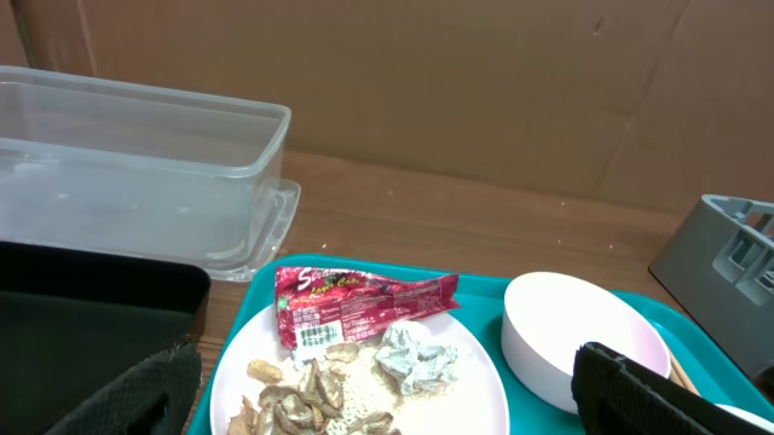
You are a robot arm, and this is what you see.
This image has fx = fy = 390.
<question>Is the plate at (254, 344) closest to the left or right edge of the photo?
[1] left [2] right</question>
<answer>1</answer>
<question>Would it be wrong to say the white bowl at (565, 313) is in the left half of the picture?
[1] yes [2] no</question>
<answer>1</answer>
